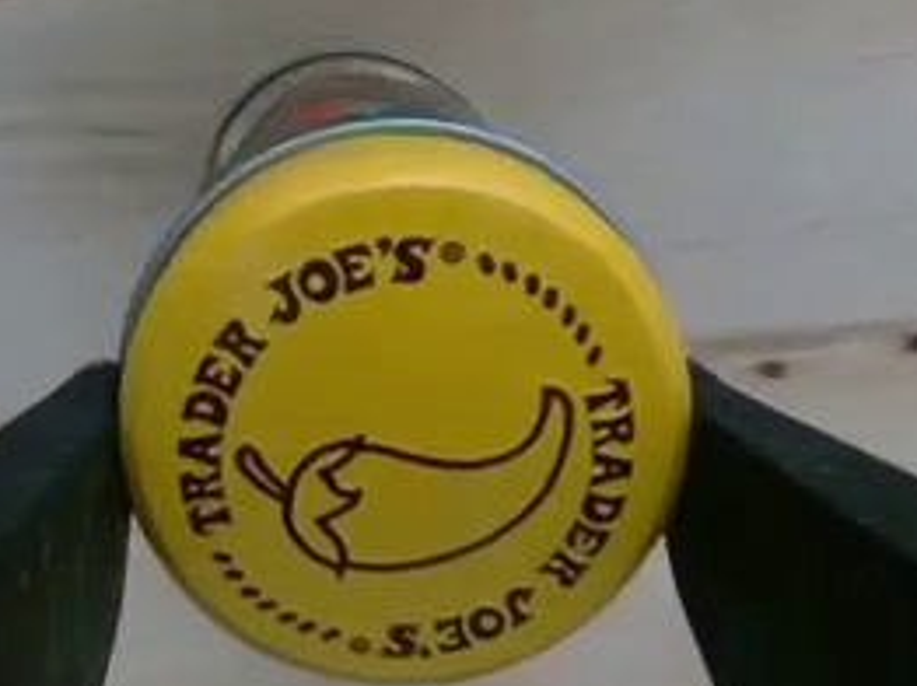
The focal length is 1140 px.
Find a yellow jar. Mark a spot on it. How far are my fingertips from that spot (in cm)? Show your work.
Where the fingertips would meet: at (403, 420), depth ≈ 10.9 cm
Yellow jar: at (404, 376), depth ≈ 9.2 cm
Ahead = object depth - fingertip depth = 9.2 - 10.9 = -1.7 cm
Right of the fingertips ≈ -0.2 cm
Down from the fingertips ≈ -0.6 cm
Straight-line distance = √(ahead² + right² + down²) = √((-1.7)² + (-0.2)² + (-0.6)²) = 1.8 cm
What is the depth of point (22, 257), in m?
0.176
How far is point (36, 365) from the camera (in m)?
0.180
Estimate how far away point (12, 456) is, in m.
0.085
